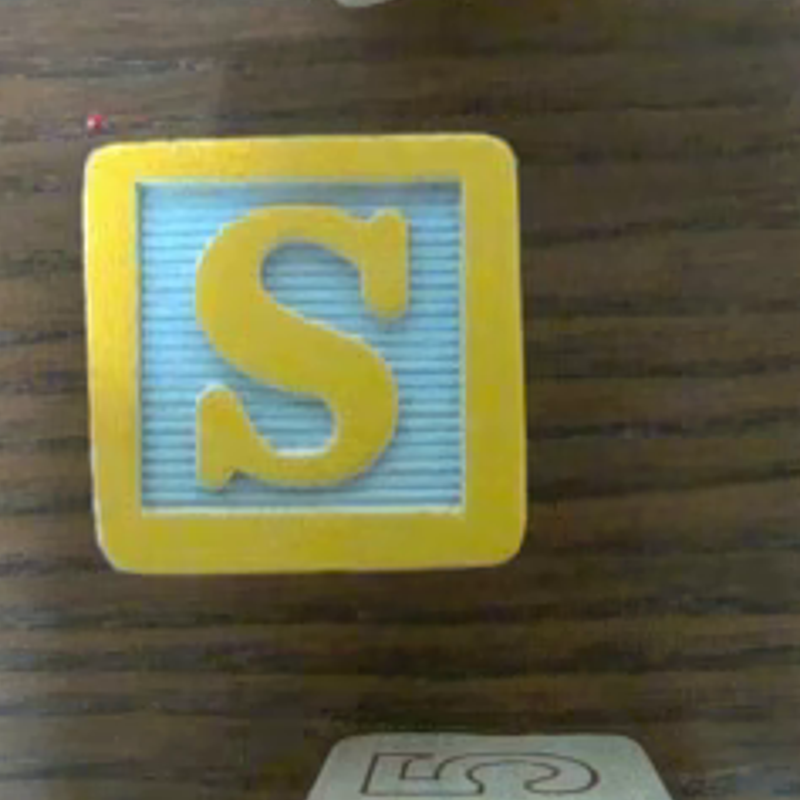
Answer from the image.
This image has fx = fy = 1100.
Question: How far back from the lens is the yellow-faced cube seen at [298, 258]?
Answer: 0.075 m.

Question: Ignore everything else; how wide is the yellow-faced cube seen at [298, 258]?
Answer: 0.030 m.

